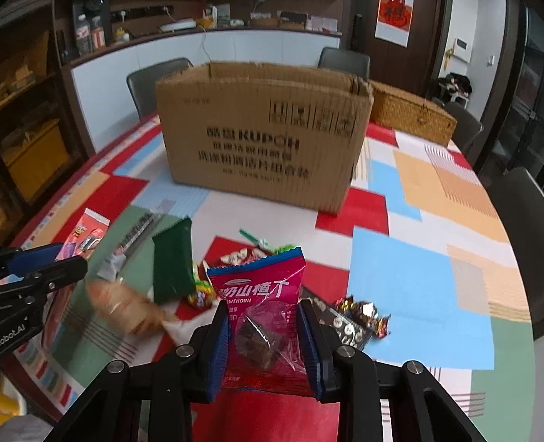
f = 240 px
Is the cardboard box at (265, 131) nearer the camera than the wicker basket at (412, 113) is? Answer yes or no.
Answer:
yes
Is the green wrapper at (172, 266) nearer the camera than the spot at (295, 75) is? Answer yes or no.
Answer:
yes
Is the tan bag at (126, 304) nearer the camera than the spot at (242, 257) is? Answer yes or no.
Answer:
yes
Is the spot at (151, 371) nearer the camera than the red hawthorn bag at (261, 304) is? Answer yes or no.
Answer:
yes
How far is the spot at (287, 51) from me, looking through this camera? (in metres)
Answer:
1.645 metres
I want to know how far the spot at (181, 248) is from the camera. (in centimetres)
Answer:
21.8 centimetres
